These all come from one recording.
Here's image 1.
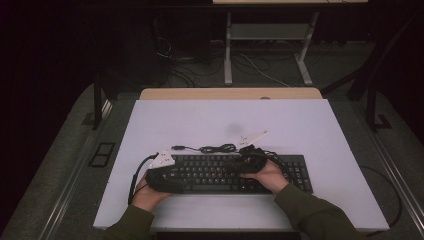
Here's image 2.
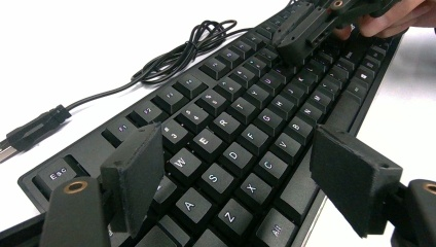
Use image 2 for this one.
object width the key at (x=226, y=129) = 0.6 inches
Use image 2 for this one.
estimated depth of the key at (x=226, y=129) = 5.5 inches
